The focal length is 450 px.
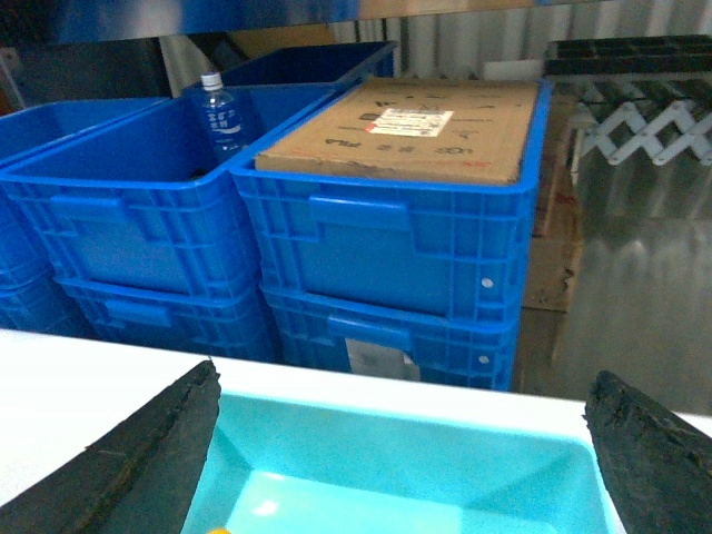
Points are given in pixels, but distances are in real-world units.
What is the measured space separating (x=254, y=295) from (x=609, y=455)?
0.517m

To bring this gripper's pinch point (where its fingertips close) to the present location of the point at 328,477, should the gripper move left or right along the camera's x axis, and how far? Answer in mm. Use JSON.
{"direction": "left", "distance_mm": 38}

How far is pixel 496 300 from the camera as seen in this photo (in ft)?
1.512

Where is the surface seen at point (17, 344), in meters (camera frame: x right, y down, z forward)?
(-0.467, 0.091, 0.603)

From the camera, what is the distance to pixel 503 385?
1.835 feet

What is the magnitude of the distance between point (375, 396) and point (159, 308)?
30.9 cm

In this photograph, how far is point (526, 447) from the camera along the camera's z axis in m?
0.308

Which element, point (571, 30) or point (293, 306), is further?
point (571, 30)

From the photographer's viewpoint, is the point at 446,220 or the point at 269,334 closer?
the point at 446,220

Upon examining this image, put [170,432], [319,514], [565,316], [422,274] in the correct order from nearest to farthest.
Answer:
[170,432]
[319,514]
[422,274]
[565,316]

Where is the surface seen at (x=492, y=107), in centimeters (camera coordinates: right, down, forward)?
(18.0, -23.6, 61.5)

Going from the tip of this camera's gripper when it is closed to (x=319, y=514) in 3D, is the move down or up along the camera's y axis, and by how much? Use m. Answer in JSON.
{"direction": "down", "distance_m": 0.175}

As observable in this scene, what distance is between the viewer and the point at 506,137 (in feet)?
1.701

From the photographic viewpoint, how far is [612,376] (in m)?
0.093

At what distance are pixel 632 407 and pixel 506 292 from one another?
38.2 centimetres

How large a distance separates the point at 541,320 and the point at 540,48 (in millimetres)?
1226

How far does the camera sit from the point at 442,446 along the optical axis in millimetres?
328

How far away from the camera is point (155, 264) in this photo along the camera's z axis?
1.800 ft

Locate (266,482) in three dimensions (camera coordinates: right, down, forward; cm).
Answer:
(-8.5, 18.3, 39.7)

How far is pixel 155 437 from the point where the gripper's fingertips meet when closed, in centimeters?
5.1

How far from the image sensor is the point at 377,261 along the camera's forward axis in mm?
481

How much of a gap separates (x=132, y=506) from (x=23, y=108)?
3.640ft

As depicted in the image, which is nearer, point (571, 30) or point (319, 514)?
point (319, 514)

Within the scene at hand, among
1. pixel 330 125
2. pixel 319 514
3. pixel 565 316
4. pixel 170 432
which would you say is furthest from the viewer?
pixel 565 316

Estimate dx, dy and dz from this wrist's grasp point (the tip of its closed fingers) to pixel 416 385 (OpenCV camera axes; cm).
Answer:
(4.9, 9.3, 37.7)

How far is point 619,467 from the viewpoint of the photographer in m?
0.089

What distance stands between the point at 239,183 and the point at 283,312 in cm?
17.6
